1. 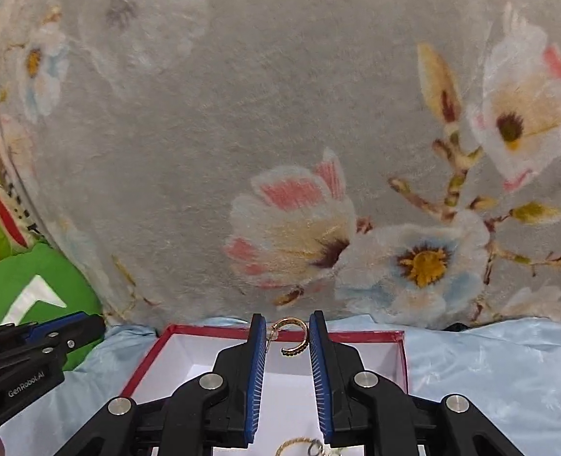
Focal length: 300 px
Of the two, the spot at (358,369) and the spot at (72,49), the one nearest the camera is the spot at (358,369).
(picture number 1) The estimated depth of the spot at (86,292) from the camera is 546 millimeters.
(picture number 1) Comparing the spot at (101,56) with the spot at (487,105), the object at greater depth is the spot at (101,56).
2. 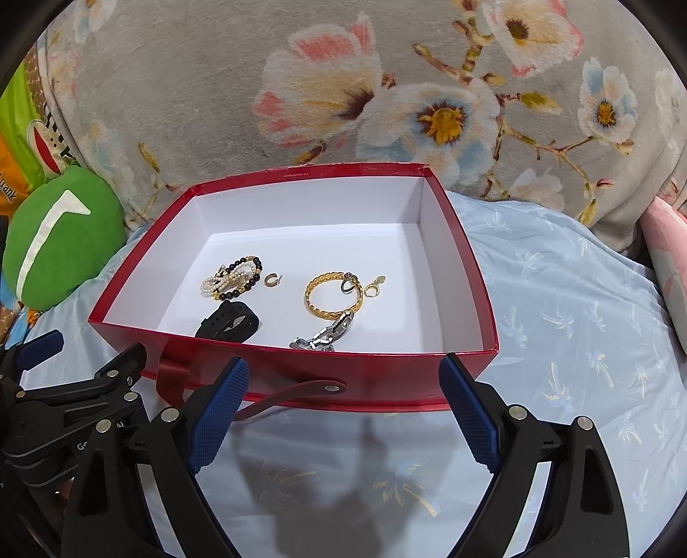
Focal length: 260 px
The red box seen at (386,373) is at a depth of 147 millimeters.
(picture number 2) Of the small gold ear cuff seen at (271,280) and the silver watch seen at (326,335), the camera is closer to the silver watch.
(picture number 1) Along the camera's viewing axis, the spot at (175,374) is 393 millimeters out.
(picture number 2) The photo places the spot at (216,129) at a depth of 310 millimeters.
